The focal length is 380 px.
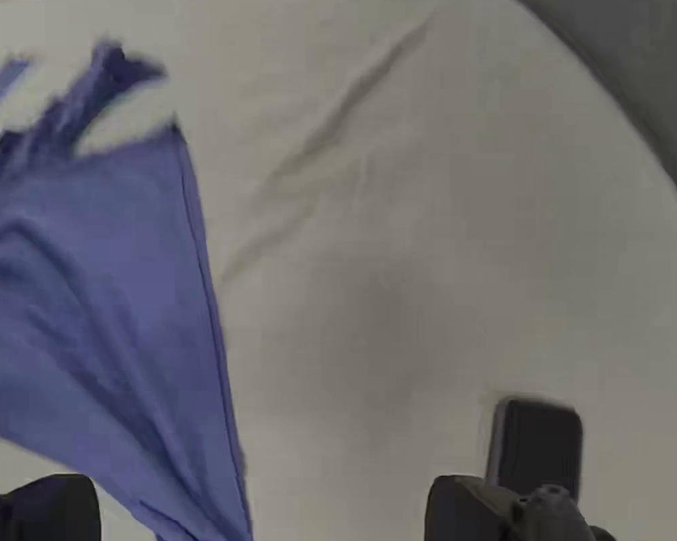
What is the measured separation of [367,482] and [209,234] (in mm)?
216

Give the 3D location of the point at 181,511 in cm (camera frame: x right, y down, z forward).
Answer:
(-9.2, 15.0, 19.1)

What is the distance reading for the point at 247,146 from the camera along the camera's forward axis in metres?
0.350

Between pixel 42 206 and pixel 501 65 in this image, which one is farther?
pixel 501 65

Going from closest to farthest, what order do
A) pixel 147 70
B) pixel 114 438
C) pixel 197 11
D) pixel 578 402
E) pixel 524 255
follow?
pixel 114 438, pixel 578 402, pixel 524 255, pixel 147 70, pixel 197 11

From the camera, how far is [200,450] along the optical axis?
0.694ft

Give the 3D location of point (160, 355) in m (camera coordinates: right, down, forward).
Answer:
(-0.119, 0.057, 0.234)

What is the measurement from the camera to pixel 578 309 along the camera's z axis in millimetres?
301

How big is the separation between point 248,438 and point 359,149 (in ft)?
0.905

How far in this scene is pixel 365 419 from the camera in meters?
0.235

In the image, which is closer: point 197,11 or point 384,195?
point 384,195

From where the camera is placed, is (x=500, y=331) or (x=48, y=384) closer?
(x=48, y=384)

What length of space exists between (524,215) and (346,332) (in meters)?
0.218

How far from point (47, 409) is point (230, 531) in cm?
15.7

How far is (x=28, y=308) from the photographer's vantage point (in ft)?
0.764

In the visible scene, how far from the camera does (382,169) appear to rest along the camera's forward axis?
0.353 meters

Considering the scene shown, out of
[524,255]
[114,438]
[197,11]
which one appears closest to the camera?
[114,438]

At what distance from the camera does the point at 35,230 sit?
0.894 feet

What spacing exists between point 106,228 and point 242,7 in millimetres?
512

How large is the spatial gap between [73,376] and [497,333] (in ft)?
1.029

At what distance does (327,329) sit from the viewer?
0.263 meters

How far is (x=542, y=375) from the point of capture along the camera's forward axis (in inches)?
10.46

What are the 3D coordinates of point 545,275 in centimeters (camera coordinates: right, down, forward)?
(18.5, 0.1, 31.5)
